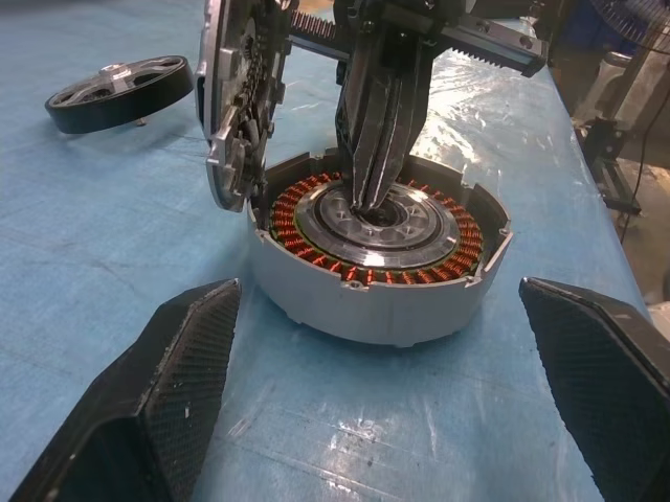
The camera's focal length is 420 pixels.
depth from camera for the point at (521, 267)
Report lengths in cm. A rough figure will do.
18
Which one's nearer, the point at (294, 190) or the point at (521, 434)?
point at (521, 434)
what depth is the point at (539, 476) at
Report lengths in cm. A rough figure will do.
11
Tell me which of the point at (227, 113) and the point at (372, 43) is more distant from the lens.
point at (372, 43)
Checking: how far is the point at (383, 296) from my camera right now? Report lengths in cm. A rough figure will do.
11
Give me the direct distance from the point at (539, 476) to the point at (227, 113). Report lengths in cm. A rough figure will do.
12
